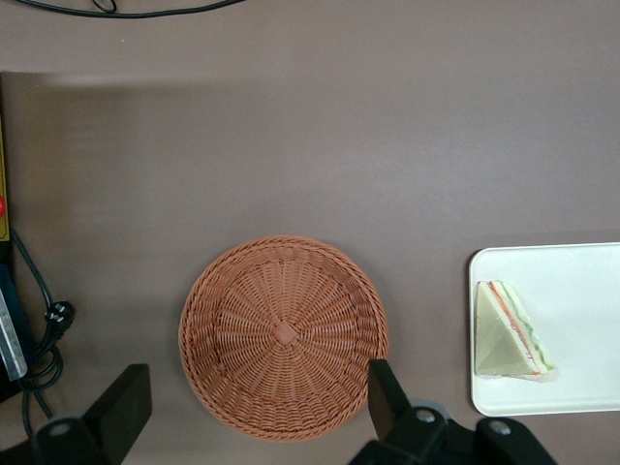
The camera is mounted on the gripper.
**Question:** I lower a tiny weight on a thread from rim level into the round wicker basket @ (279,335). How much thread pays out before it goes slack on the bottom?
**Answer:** Roughly 1.7 inches

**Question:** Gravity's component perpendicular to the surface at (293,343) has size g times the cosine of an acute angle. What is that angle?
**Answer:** Roughly 1 degree

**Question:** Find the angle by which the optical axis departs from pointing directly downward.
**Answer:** Roughly 1 degree

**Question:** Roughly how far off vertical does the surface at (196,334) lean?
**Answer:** Roughly 33 degrees

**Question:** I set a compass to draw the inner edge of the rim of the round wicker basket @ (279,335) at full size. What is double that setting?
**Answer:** Roughly 10.7 inches

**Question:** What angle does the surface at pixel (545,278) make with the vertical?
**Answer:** Roughly 89 degrees

